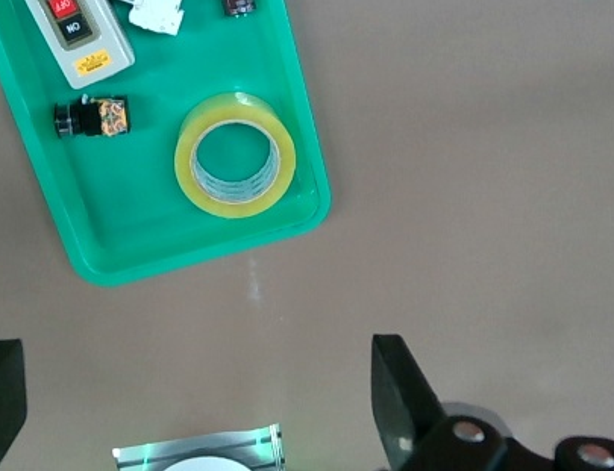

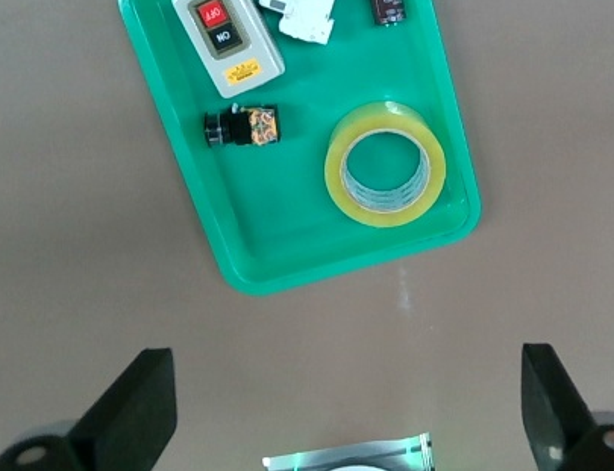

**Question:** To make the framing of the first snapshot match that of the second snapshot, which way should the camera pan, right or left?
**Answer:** left

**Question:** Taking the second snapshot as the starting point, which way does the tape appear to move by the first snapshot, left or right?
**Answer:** left

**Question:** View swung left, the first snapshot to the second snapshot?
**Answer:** yes

